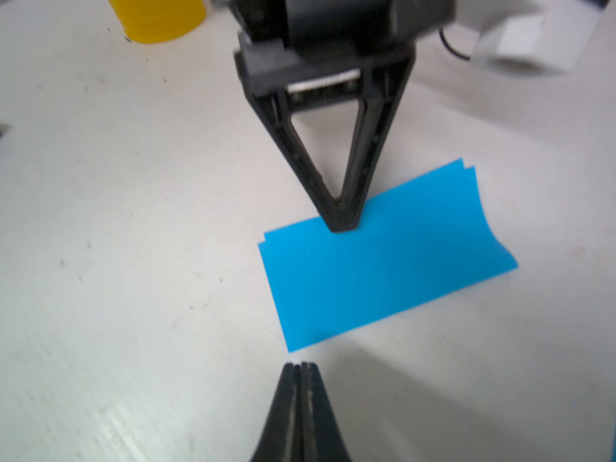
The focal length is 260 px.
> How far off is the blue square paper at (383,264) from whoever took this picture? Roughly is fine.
Close to 140 millimetres.
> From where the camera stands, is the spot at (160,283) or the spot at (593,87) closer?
The spot at (160,283) is nearer.
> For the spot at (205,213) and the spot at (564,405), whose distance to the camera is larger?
I think the spot at (205,213).
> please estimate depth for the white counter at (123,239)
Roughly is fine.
153 millimetres.
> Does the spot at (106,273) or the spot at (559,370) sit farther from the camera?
I'd go with the spot at (106,273).
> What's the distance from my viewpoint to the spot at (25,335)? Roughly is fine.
Approximately 129 millimetres.
